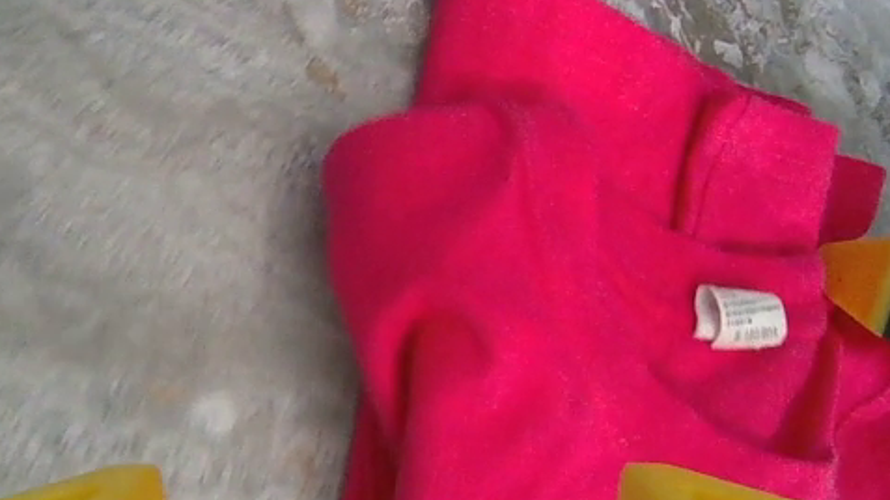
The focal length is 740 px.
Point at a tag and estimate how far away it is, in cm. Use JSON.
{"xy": [734, 318], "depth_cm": 22.3}
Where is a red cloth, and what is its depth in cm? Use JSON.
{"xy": [530, 224], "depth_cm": 17.4}
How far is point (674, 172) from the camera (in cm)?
22.9
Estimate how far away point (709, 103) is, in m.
0.230
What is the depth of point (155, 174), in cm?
15.6
